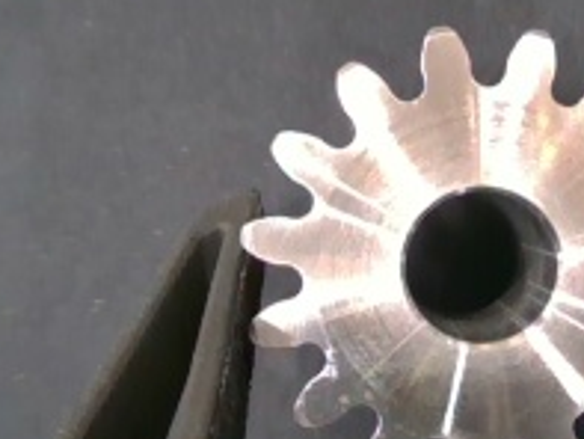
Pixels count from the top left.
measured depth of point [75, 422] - 0.085 m
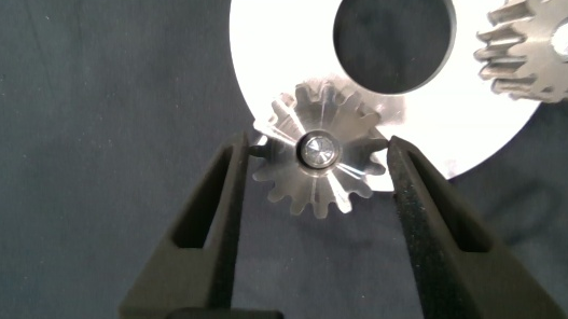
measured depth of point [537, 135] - 0.158 m
